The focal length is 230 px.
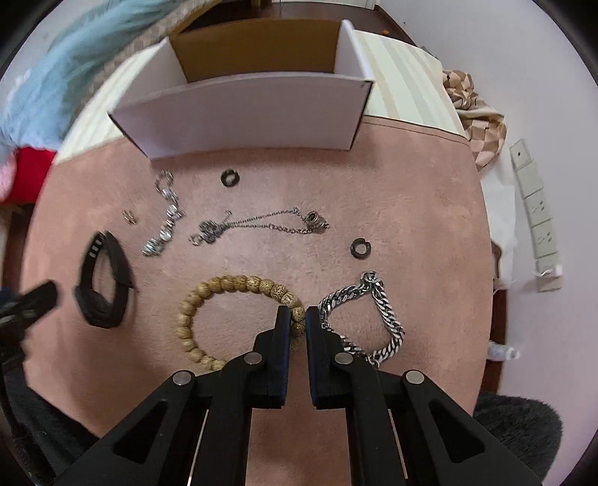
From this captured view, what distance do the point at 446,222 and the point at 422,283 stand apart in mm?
55

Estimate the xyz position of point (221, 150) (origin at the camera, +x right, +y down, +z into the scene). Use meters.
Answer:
(-0.061, -0.082, 0.164)

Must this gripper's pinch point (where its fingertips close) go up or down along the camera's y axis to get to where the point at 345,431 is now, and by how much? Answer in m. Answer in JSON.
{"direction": "down", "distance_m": 0.083}

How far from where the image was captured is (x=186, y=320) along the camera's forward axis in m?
0.133

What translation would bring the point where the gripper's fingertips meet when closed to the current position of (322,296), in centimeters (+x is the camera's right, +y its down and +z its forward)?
(1.4, -1.0, 1.1)

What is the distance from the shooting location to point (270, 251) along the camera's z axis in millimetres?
146

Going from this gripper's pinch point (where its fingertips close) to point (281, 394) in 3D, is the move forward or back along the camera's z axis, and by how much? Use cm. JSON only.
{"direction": "back", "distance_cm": 6.5}

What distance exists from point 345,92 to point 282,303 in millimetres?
135

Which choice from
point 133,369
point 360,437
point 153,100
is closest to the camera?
point 360,437

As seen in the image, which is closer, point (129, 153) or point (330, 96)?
point (330, 96)

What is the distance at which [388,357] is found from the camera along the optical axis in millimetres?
130

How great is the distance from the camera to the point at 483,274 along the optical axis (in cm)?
14.3

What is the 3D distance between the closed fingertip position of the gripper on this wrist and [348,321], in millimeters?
32

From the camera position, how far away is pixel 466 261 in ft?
0.477

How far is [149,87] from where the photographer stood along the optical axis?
13.3cm

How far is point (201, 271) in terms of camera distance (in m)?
0.143

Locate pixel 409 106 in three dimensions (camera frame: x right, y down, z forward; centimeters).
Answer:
(11.5, -15.1, 18.0)

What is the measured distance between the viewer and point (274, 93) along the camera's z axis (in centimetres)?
11.6

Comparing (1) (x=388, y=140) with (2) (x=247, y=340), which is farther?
(1) (x=388, y=140)

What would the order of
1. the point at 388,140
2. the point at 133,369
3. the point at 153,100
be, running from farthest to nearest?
the point at 388,140, the point at 133,369, the point at 153,100

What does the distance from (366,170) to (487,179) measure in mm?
592

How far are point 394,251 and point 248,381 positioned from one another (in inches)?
4.81

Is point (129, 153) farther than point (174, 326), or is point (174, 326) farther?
point (129, 153)

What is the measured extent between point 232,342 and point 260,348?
2.07 inches

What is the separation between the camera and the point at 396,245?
14.8 cm

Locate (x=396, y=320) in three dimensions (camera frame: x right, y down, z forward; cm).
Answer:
(6.4, 4.3, 13.5)

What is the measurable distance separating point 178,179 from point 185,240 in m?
0.054
